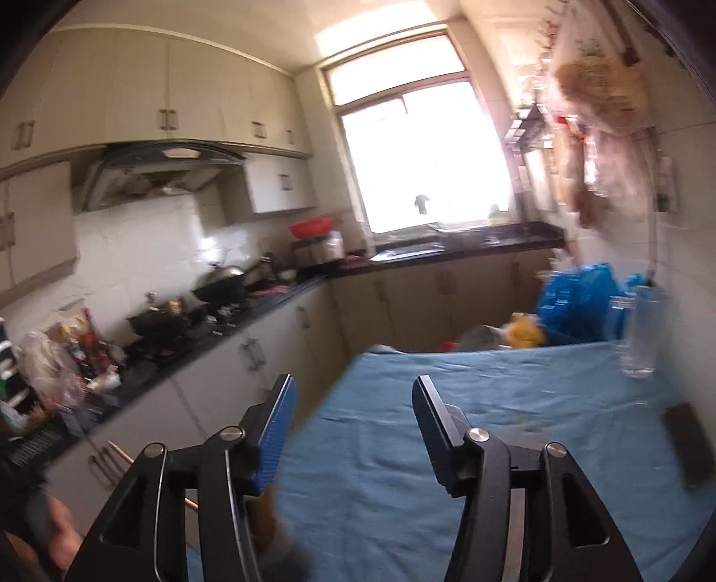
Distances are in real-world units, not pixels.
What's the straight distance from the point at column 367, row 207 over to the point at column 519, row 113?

Between the point at column 367, row 207 and the point at column 519, row 113, the distance is 4.7 ft.

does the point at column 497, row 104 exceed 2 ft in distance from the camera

Yes.

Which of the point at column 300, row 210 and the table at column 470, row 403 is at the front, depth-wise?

Between the table at column 470, row 403 and the point at column 300, row 210, the nearer to the camera turns out to be the table at column 470, row 403.

